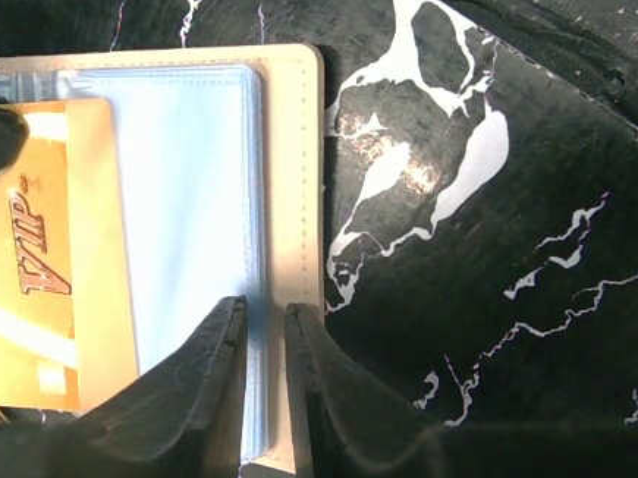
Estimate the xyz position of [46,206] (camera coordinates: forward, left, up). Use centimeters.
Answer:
(16.2, 7.2, 0.9)

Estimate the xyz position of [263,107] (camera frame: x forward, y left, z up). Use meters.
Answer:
(0.142, 0.013, 0.029)

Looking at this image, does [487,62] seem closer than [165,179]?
Yes

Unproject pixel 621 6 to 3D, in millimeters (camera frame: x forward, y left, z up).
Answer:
(122, -56, 44)

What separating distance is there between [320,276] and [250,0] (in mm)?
65

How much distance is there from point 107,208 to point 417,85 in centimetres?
8.1

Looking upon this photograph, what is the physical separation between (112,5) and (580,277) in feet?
0.418

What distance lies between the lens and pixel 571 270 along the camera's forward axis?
0.424ft

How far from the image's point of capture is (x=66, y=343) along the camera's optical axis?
16.9 centimetres

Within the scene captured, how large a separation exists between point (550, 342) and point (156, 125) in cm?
10.0

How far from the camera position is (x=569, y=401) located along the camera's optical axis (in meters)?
0.134

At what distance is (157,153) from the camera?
0.490ft

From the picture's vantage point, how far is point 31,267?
16.7cm

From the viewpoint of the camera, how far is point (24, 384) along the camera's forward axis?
0.176 metres

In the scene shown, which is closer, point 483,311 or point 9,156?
point 483,311

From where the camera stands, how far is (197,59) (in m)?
0.149

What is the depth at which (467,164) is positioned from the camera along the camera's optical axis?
133mm

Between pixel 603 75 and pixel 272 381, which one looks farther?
pixel 272 381

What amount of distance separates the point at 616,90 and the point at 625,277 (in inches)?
1.42

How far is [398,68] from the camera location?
5.29 inches

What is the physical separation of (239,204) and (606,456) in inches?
4.62
